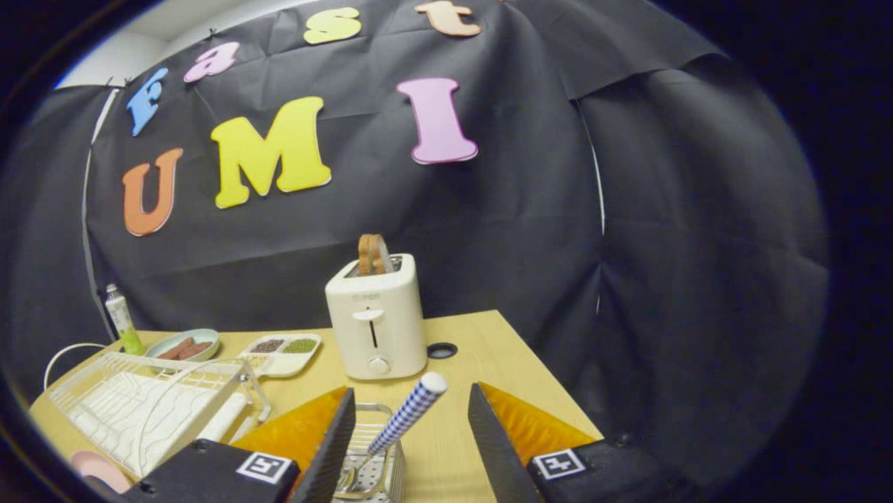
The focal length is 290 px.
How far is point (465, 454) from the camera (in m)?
0.228
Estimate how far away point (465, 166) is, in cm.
66.7
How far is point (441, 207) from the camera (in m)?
0.689
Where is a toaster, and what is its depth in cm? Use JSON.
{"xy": [374, 300], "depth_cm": 35.0}
